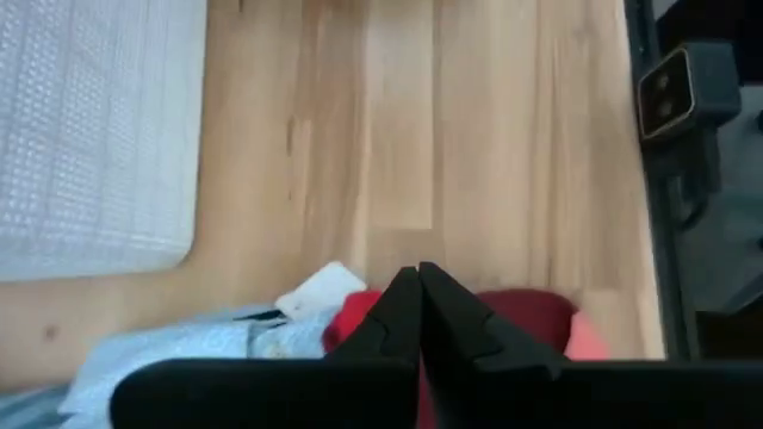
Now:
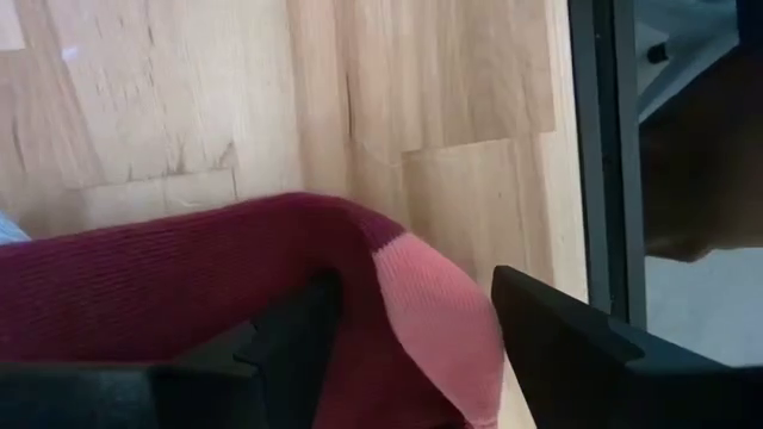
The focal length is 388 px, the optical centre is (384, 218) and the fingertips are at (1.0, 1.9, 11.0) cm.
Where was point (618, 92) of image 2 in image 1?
[676, 278]
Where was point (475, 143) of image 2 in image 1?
[605, 290]
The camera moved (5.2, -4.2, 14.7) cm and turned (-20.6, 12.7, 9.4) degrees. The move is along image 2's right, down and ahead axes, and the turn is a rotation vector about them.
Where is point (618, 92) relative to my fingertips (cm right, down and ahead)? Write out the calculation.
Match in image 1: (676, 278)
Lens distortion: too large to triangulate
Depth ≈ 10.6 cm
Right of the camera = (x - centre x) · depth / focal length = (618 - 384) · 10.6 / 388 = 6.4 cm
Down from the camera = (y - centre y) · depth / focal length = (92 - 218) · 10.6 / 388 = -3.4 cm
Offset = (right, down, depth) - fingertips = (6.4, -3.4, 10.6) - (1.0, 1.9, 11.0) = (5.4, -5.3, -0.4) cm
Between the fingers? no
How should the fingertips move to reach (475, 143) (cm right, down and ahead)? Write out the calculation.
Match in image 1: (605, 290)
Lens distortion: small, but the point shifts too little to triangulate reliably
Depth ≈ 10.2 cm
Right of the camera = (x - centre x) · depth / focal length = (475 - 384) · 10.2 / 388 = 2.4 cm
Down from the camera = (y - centre y) · depth / focal length = (143 - 218) · 10.2 / 388 = -2.0 cm
Offset = (right, down, depth) - fingertips = (2.4, -2.0, 10.2) - (1.0, 1.9, 11.0) = (1.4, -3.9, -0.8) cm
Between the fingers? no
